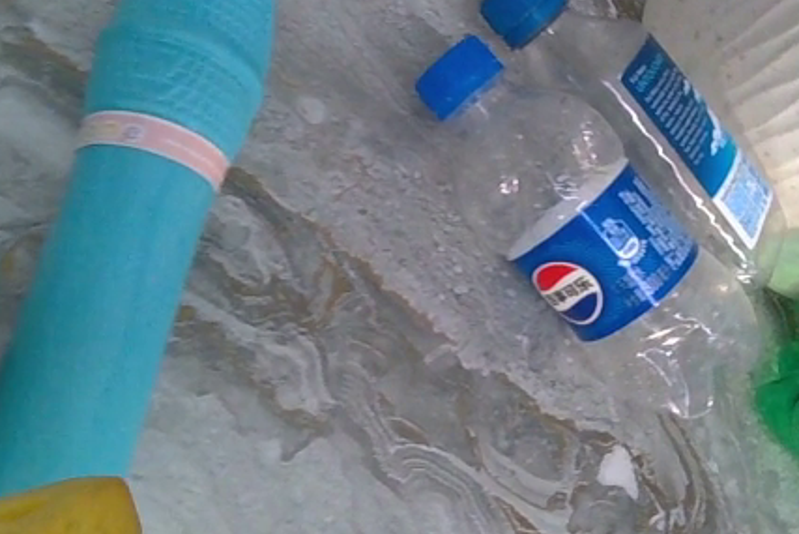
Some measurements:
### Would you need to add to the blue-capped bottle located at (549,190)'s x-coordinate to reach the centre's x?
no

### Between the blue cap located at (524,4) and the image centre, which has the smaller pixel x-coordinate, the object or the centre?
the centre

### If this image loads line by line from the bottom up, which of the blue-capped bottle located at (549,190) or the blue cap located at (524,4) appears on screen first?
the blue-capped bottle

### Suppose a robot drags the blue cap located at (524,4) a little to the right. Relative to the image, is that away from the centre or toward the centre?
away from the centre

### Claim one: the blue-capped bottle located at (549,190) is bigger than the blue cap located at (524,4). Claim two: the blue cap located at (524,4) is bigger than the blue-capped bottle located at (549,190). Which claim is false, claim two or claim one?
claim two

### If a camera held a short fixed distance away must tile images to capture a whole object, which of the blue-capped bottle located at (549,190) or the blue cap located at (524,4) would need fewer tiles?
the blue cap

